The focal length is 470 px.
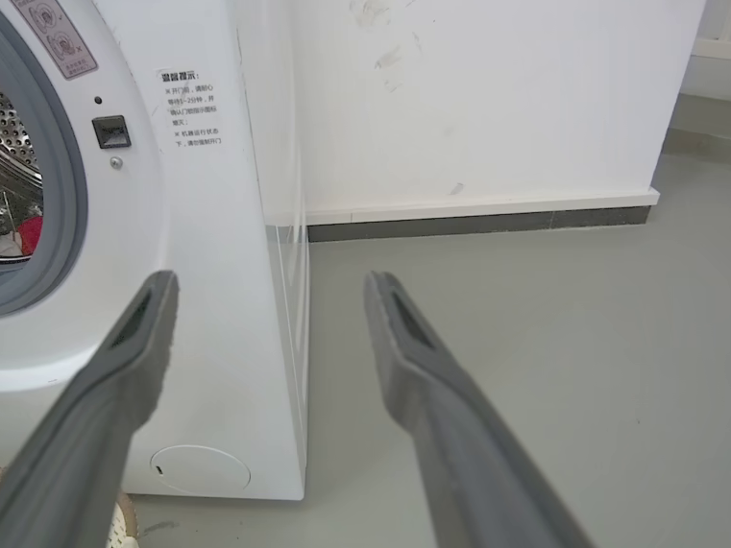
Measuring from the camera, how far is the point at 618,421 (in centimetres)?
70.4

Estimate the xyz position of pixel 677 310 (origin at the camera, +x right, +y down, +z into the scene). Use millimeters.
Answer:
(501, 58, 877)

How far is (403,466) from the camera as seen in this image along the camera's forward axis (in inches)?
25.19

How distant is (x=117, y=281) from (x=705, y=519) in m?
0.683

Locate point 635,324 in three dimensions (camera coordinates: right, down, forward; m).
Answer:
(0.424, 0.080, 0.851)

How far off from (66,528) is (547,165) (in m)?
1.024

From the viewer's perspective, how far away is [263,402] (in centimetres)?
44.9

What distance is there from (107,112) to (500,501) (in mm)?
322

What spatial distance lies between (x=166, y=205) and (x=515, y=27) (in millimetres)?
726

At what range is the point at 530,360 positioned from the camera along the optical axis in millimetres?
789

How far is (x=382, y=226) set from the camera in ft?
3.436

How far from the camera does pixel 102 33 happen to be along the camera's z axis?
25.5 centimetres

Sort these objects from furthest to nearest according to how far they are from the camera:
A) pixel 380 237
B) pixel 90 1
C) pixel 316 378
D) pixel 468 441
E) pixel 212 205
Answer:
1. pixel 380 237
2. pixel 316 378
3. pixel 212 205
4. pixel 90 1
5. pixel 468 441

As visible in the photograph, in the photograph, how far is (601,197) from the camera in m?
1.022

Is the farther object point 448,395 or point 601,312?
point 601,312

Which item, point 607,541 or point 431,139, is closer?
point 607,541

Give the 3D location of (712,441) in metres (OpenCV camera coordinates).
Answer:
(0.430, 0.211, 0.681)

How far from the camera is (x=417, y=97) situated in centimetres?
87.7

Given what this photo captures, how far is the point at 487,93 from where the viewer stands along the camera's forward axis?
2.894 ft

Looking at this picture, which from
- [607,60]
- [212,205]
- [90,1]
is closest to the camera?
[90,1]

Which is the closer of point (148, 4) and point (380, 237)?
point (148, 4)

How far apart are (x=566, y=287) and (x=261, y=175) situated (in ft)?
2.426

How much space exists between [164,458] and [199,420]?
8.9 centimetres
